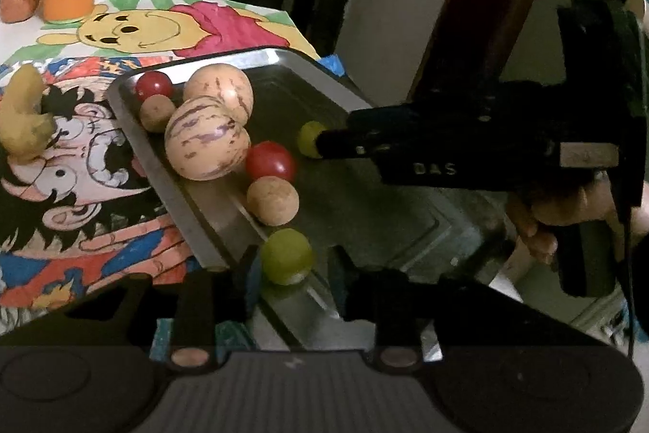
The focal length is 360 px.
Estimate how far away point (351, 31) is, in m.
1.56
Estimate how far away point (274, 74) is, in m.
0.35
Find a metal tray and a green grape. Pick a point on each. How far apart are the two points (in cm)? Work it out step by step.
Metal tray: pixel (330, 94), depth ≈ 33.5 cm
Green grape: pixel (287, 256), depth ≈ 15.4 cm
Difference across the image ≈ 11.5 cm
Depth difference = 33.5 − 15.4 = 18.1 cm
Straight-line distance = √(difference across the image² + depth difference²) = √(11.5² + 18.1²) = 21.4 cm
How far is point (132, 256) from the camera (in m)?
0.17
